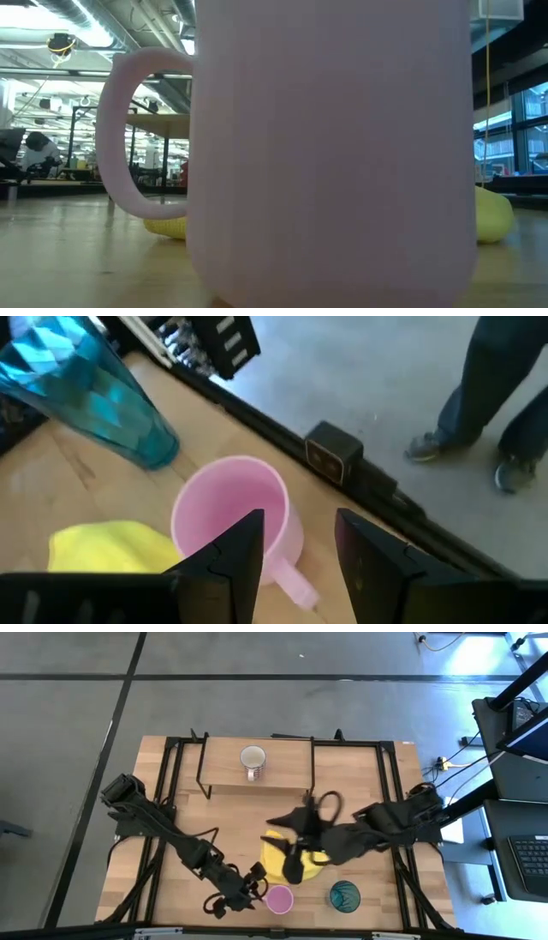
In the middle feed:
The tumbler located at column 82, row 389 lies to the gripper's left.
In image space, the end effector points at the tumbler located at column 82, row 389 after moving up.
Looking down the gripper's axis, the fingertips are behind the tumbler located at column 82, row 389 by 14.9 centimeters.
